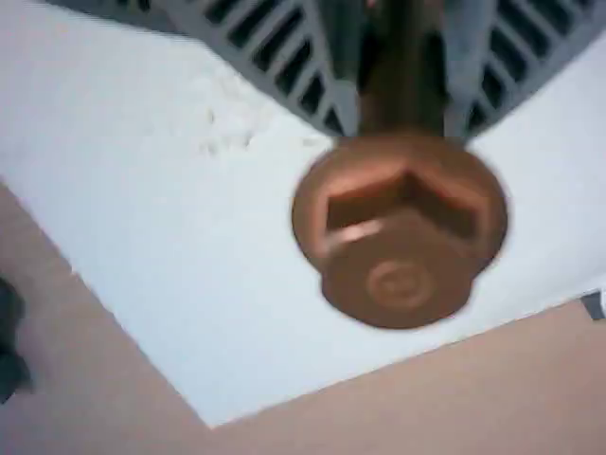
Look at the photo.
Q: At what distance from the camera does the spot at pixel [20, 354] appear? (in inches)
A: 10 inches.
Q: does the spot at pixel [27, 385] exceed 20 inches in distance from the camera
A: No.
